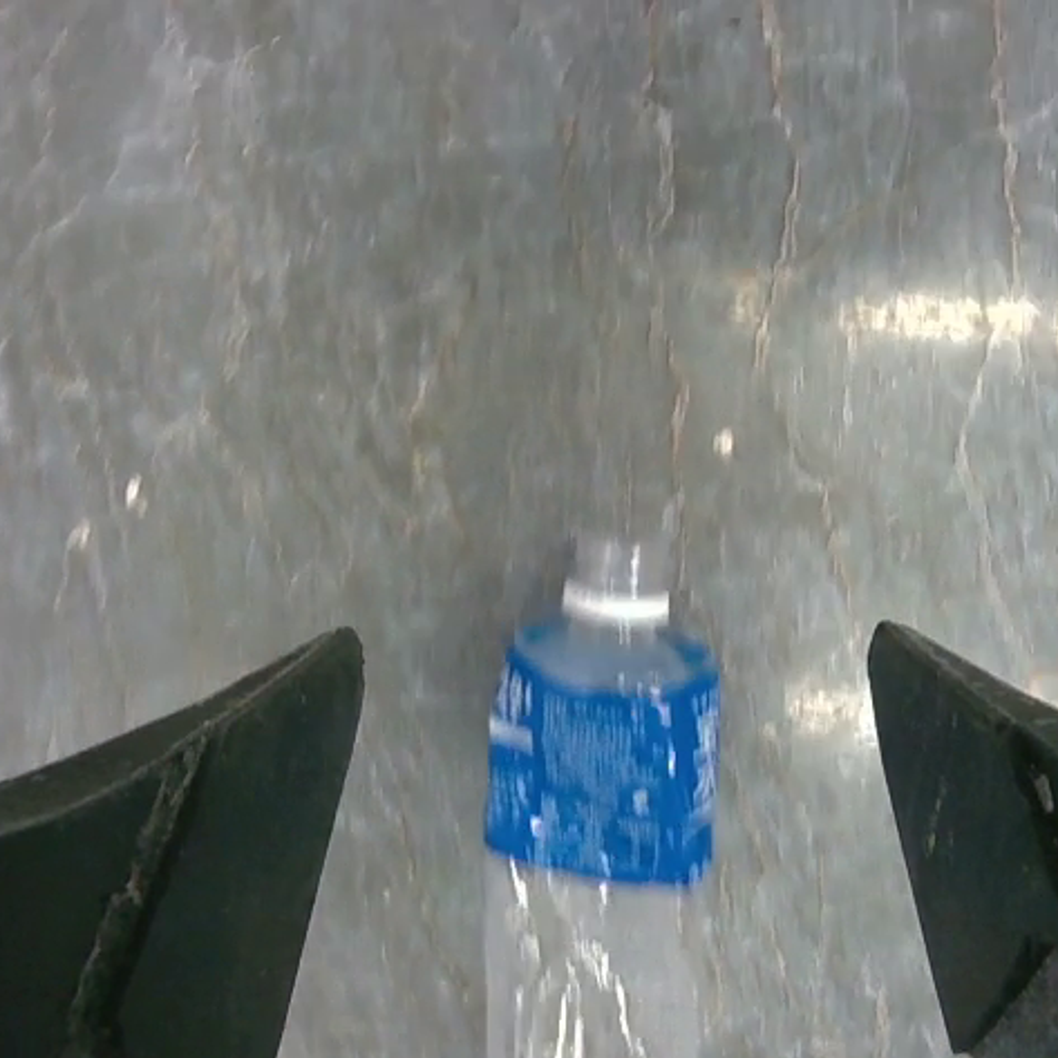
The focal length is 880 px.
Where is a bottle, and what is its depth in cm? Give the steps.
Pixel: (605, 705)
Endpoints: (489, 802), (712, 813)
Apparent size = √((712 − 489)² + (813 − 802)²) = 223 px
True size ≈ 6.5 cm
Distance = focal length × true size ÷ apparent size = 880 × 6.5 ÷ 223 = 25.7 cm
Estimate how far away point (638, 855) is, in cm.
24.7
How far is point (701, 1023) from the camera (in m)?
0.310
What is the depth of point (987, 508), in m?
0.284
